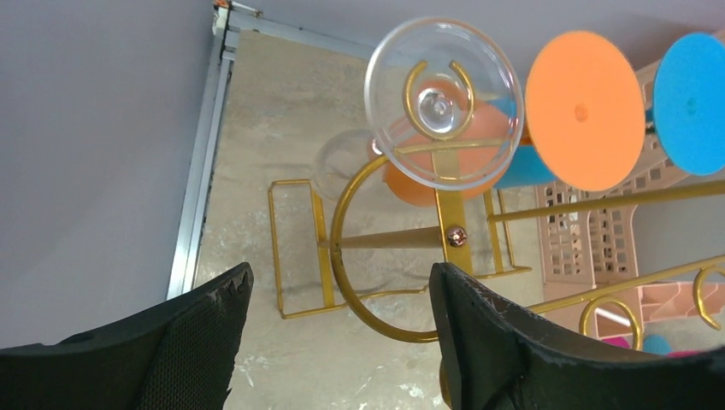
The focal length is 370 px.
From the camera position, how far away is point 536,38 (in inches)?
18.41

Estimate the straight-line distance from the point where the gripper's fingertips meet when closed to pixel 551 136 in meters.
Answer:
0.108

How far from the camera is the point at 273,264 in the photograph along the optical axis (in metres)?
0.450

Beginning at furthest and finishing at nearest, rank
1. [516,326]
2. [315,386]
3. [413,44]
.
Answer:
[315,386]
[413,44]
[516,326]

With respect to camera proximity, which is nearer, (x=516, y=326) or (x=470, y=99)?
(x=516, y=326)

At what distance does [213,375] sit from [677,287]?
65.4 cm

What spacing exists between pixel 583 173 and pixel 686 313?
627 millimetres

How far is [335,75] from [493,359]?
0.479m

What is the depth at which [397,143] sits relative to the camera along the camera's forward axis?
0.143 metres

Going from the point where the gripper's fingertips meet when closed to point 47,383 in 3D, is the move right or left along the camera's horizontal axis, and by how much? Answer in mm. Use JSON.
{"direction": "left", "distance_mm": 37}

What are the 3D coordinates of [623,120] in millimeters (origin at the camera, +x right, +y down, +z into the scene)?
(124, -43, 177)

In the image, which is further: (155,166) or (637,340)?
(637,340)

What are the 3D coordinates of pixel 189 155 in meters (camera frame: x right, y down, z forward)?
(-0.212, -0.063, 0.435)

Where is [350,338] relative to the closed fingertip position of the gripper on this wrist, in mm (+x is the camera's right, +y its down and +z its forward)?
(-15, 140, 317)

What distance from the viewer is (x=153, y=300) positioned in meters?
0.370

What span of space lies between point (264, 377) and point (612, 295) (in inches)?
19.40

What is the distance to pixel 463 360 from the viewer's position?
112 millimetres

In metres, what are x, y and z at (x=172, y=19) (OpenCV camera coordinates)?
(-0.185, -0.179, 0.344)

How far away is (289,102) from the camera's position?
1.582ft

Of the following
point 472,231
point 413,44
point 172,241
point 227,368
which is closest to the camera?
point 227,368

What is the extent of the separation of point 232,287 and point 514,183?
25.7 cm

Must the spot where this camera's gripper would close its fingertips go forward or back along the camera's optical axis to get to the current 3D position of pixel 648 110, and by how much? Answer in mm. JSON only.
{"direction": "forward", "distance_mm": 40}

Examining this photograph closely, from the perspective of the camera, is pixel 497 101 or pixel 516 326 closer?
pixel 516 326

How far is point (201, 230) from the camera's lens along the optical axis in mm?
436

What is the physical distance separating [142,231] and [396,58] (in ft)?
0.946

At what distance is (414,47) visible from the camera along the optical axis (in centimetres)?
14.2

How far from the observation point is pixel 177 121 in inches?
15.16
